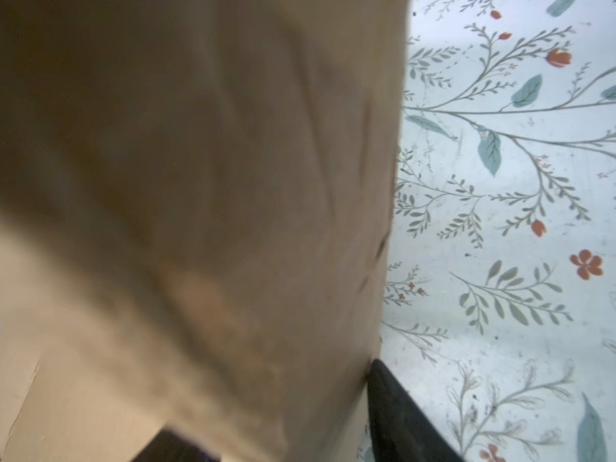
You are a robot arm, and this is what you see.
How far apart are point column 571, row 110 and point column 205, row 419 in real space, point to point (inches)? Roughly 11.1in.
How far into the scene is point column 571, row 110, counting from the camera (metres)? Maybe 0.194m.
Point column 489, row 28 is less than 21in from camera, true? yes
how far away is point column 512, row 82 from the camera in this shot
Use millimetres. Approximately 209mm.
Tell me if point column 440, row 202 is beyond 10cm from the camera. yes
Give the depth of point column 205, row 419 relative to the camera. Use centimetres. Maybe 6.7cm.
